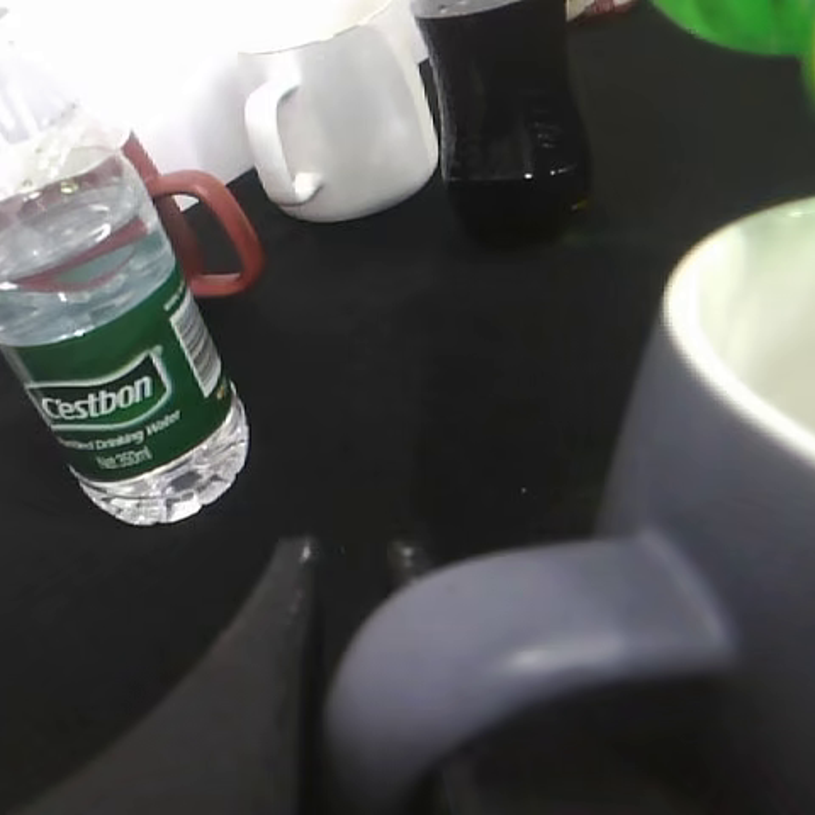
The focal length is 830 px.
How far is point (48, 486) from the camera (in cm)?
30.2
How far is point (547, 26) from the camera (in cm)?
30.1
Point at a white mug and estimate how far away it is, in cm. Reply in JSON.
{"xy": [338, 114], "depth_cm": 38.6}
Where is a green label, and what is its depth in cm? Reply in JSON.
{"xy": [134, 391], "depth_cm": 24.0}
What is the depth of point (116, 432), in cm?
24.5
